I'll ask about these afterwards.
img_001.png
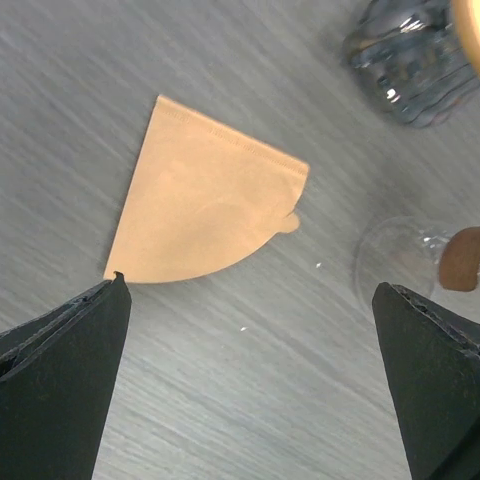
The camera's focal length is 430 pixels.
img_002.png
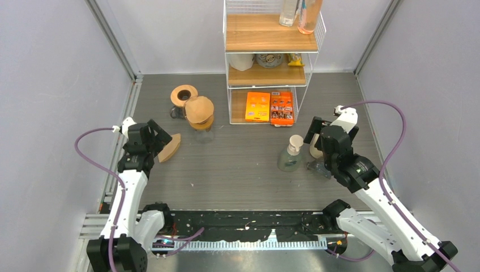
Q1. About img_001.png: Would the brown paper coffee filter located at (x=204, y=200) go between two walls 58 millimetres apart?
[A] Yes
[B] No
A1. [B] No

